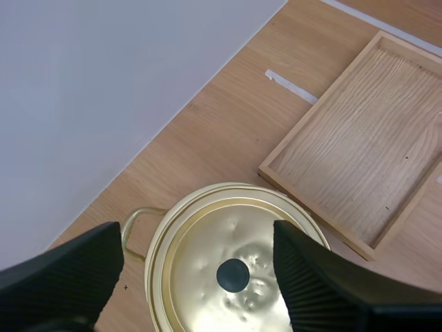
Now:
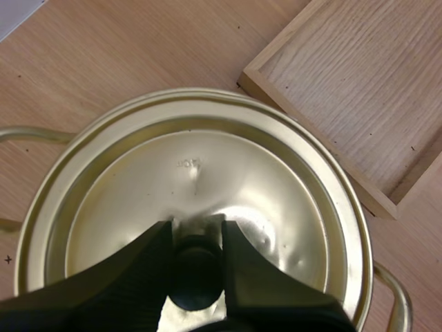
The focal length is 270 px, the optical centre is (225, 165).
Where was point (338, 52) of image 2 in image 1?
[321, 148]
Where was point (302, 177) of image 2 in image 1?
hidden
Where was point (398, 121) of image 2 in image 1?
[372, 189]
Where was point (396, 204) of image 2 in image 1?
[374, 248]
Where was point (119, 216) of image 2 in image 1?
[189, 251]
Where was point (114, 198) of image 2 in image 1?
[187, 242]
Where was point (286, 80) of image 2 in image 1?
[288, 170]
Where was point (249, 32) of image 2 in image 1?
[264, 142]
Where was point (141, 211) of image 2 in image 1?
[200, 249]
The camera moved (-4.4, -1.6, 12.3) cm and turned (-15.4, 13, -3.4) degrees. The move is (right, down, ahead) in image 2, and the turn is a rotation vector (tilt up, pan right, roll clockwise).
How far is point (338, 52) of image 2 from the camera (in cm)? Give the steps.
Same point in image 1: (321, 148)
Lens distortion: small
Without the rotation = (321, 148) rotated by (15.4, -13, 3.4) degrees = (262, 79)
Disparity in x = 262 - 338 = -76 px
Pixels from centre = 262 - 225 = 37 px
Depth = (focal length * move right - pixels from centre * move ahead) / disparity = (270 * (-4.4) - 37 * 12.3) / (-76) = (-1188 - 455.1) / (-76) = -1643.1 / (-76) = 21.6 cm
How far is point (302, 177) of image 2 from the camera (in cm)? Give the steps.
Same point in image 1: hidden, so can't triangulate
Depth by eye ≈ 14.1 cm
